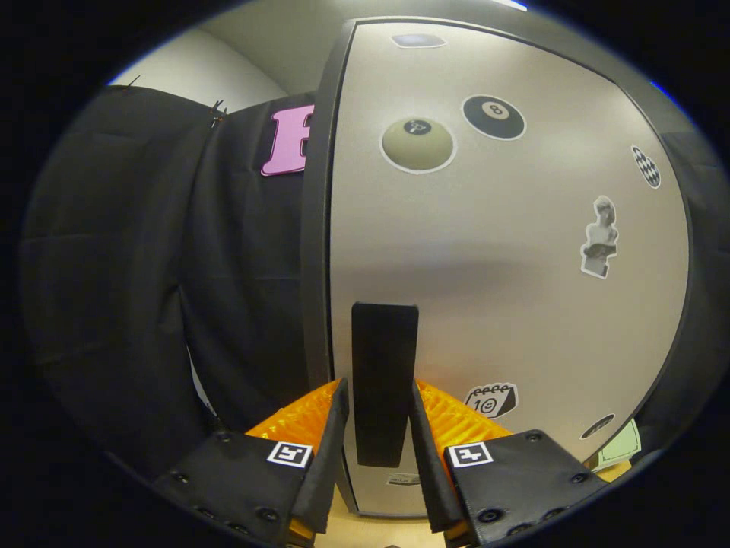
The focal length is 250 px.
| the black vertical handle seen at (384, 358) z-depth | 114 millimetres |
| depth reading for the spot at (204, 225) | 683 millimetres |
| viewer distance to the spot at (552, 244) | 105 millimetres |
| straight-line distance the spot at (553, 165) to the black vertical handle seen at (384, 358) | 163 millimetres |
| depth reading for the spot at (524, 382) | 116 millimetres |
